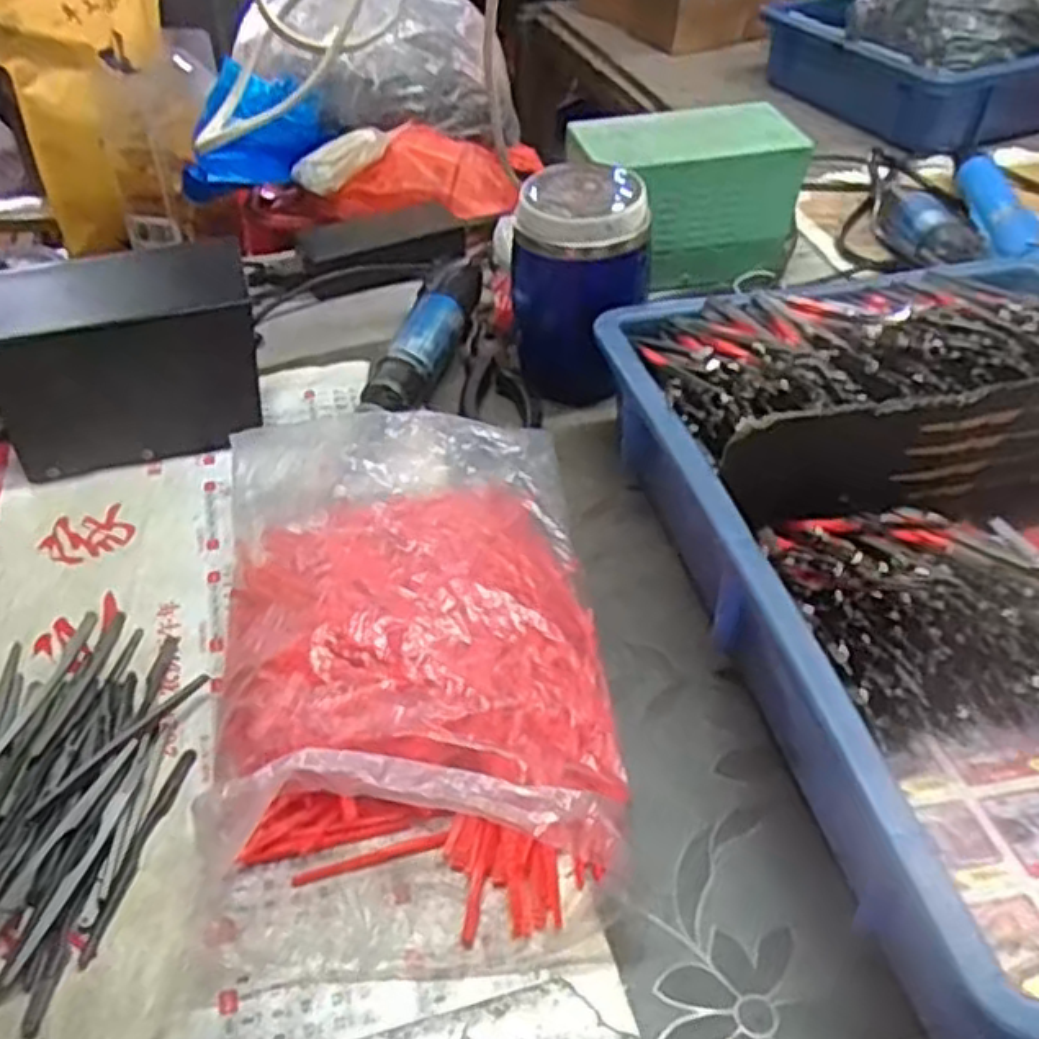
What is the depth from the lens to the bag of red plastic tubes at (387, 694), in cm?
45.4
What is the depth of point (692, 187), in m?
0.688
